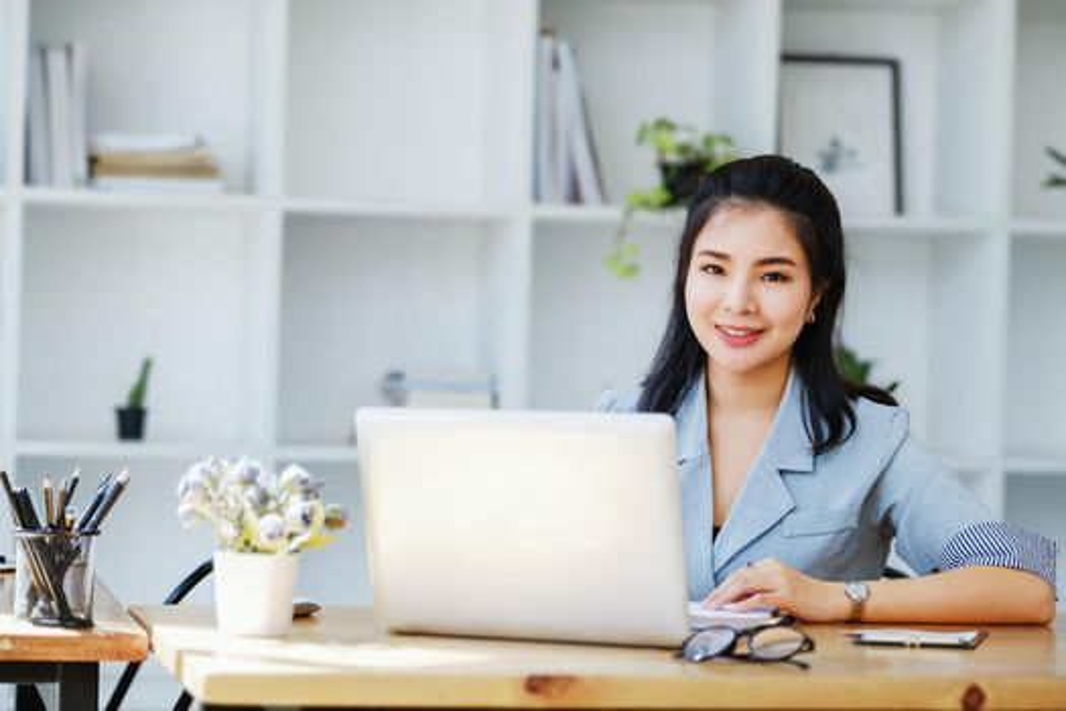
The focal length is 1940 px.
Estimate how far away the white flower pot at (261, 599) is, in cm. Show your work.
Edges: (256, 553), (256, 637)
True size across the view: about 9.2 cm
Size in pixels = 637 - 553 = 84 px
Distance from the camera = focal length * true size / size in pixels = 1940 * 9.2 / 84 = 212.5 cm
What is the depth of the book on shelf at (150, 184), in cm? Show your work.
Edges: (91, 182), (224, 186)
True size across the view: about 28.5 cm
Size in pixels = sqrt((224 - 91)^2 + (186 - 182)^2) = 133 px
Distance from the camera = focal length * true size / size in pixels = 1940 * 28.5 / 133 = 415.7 cm
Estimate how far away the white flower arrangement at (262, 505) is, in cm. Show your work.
Edges: (177, 502), (348, 513)
True size across the view: about 18.9 cm
Size in pixels = sqrt((348 - 177)^2 + (513 - 502)^2) = 171 px
Distance from the camera = focal length * true size / size in pixels = 1940 * 18.9 / 171 = 214.4 cm
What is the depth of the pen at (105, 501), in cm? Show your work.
Edges: (127, 468), (82, 533)
True size across the view: about 9.5 cm
Size in pixels = sqrt((127 - 82)^2 + (533 - 468)^2) = 79 px
Distance from the camera = focal length * true size / size in pixels = 1940 * 9.5 / 79 = 233.3 cm
